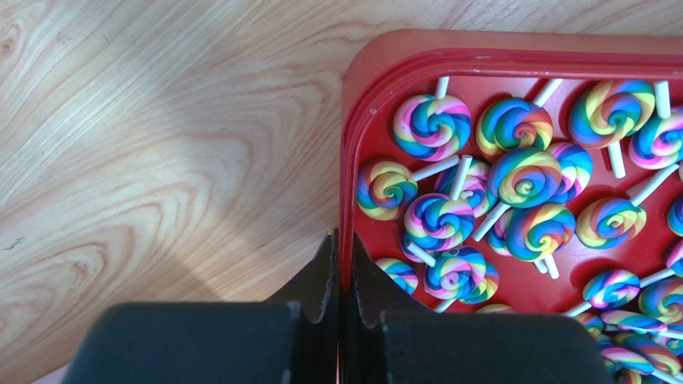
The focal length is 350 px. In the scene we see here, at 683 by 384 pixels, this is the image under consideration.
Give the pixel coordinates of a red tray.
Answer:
(353, 120)

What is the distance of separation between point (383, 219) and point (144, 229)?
4.10 inches

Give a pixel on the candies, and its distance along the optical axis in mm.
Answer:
(513, 176), 131 mm

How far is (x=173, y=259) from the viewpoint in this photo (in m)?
0.159

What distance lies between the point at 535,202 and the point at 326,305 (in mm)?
103

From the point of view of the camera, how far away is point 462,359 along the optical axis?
3.0cm

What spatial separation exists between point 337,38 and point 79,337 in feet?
0.663

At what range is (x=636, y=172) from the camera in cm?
14.0

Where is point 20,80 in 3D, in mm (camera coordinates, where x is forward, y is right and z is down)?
(119, -113, -40)

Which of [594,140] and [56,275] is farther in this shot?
[56,275]

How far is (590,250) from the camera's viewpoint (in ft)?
0.518

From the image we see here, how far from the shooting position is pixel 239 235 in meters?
0.154

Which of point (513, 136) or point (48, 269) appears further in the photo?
point (48, 269)

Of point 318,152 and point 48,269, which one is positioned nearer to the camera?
point 318,152

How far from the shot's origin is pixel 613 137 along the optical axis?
12.7cm

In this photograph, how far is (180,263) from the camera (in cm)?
16.1

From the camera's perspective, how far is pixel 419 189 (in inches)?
5.50

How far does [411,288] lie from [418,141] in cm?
6.9

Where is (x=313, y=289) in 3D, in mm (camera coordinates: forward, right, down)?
(83, -8, 23)
